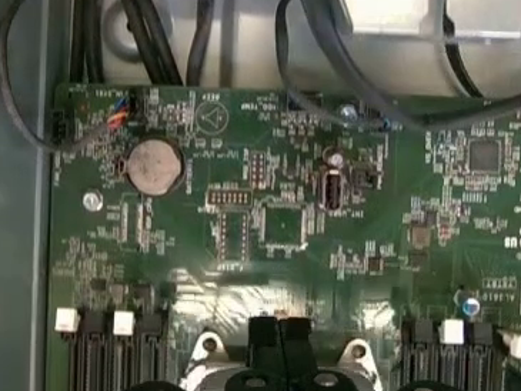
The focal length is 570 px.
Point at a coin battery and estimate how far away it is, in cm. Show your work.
Position in the image: (154, 163)
Edge pixels: (134, 146), (172, 185)
Apparent span = √((172 − 134)² + (185 − 146)²) = 54 px
True span ≈ 2.0 cm
Distance = focal length × true span / apparent span = 570 × 2.0 / 54 = 21.1 cm
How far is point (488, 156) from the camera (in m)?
0.210
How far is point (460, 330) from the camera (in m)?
0.193
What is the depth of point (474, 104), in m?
0.209
